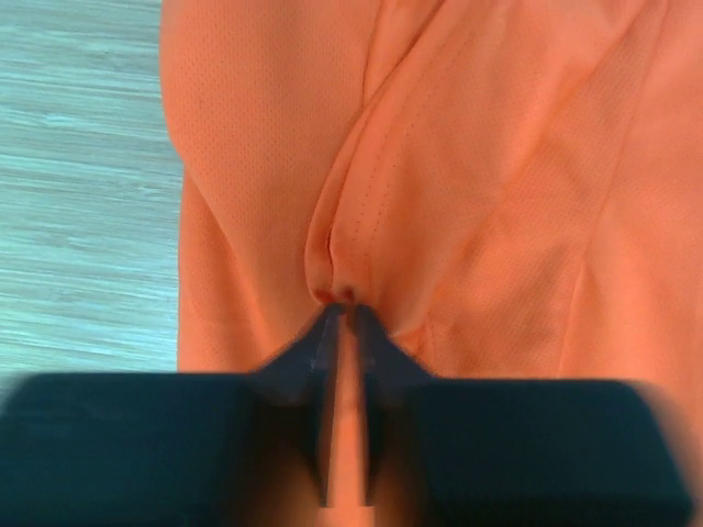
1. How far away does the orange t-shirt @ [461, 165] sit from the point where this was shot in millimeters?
138 millimeters.
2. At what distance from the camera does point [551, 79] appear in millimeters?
131 millimeters.
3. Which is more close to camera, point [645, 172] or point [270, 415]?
Point [270, 415].
